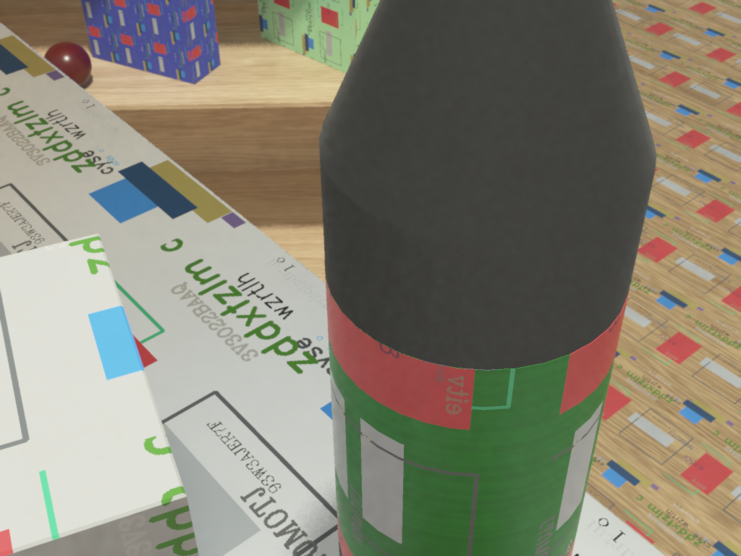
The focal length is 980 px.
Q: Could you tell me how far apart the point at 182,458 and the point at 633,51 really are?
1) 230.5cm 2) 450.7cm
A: 1
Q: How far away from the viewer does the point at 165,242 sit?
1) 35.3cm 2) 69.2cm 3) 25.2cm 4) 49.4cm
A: 4
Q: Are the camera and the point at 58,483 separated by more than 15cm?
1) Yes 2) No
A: 1
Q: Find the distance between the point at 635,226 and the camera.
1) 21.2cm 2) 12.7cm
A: 1
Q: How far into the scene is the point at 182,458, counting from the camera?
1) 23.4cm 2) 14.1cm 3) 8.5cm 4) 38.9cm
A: 4
